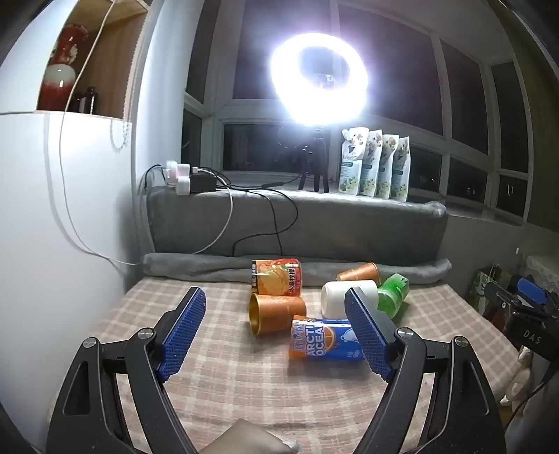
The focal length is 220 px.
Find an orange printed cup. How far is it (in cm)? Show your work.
Position in the image: (278, 278)
Edges: (252, 277), (301, 277)
Apparent size = 301 − 252 = 49 px
True size ≈ 9.3 cm
Depth = focal length × true size / apparent size = 220 × 9.3 / 49 = 41.8 cm
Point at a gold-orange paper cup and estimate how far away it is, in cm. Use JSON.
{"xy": [270, 314], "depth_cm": 31.3}
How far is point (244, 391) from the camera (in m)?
0.223
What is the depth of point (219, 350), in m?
0.290
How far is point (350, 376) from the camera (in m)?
0.246
